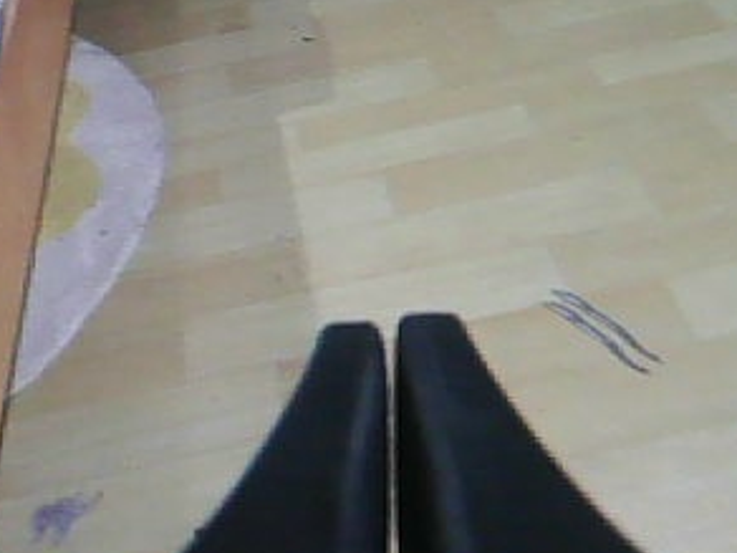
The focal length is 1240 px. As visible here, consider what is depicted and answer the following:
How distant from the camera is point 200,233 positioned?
71.77 inches

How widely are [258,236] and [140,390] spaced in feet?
1.056

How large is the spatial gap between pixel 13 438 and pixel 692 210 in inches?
33.43

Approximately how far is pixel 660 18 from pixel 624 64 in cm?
35.7

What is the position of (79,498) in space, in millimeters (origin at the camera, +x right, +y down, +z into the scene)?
(-320, 242, 1449)

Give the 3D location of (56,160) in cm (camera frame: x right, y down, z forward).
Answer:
(-50.4, -18.7, 202.4)

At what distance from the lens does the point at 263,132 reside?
6.644ft

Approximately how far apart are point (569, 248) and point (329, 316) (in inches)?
13.32

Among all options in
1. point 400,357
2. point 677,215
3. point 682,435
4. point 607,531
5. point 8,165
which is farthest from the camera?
point 677,215

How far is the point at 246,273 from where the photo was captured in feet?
5.693

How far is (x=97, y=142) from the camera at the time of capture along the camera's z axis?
205.8 centimetres

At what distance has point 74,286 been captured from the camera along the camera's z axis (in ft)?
5.758

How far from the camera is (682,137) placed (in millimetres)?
1615

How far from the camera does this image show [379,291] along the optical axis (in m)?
1.663

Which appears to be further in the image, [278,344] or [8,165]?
[278,344]

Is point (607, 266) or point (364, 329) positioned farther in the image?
point (607, 266)

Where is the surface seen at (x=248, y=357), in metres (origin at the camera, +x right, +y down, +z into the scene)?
(-0.150, 0.099, 1.598)

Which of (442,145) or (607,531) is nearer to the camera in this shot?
(607,531)

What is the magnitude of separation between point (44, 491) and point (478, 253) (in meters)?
0.562

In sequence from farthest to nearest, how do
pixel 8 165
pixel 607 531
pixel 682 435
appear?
pixel 8 165 → pixel 682 435 → pixel 607 531

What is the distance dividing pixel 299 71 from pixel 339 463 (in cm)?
212.2

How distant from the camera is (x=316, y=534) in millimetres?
84

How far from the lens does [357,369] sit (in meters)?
0.108
